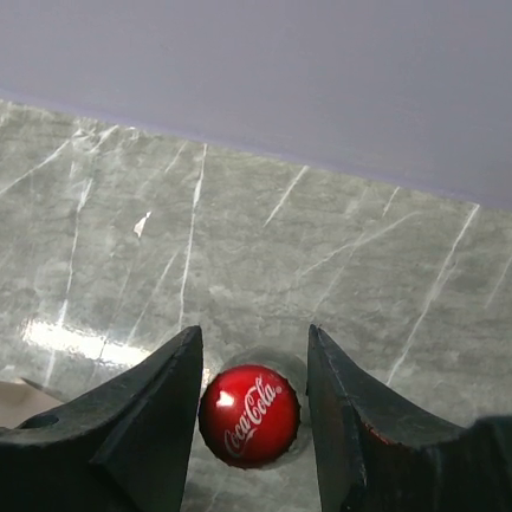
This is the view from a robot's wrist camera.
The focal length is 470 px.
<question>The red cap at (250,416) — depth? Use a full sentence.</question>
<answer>Measured from the camera, the red cap at (250,416) is 12.1 centimeters away.</answer>
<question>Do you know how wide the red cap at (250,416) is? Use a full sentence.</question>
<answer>The breadth of the red cap at (250,416) is about 2.7 centimeters.</answer>
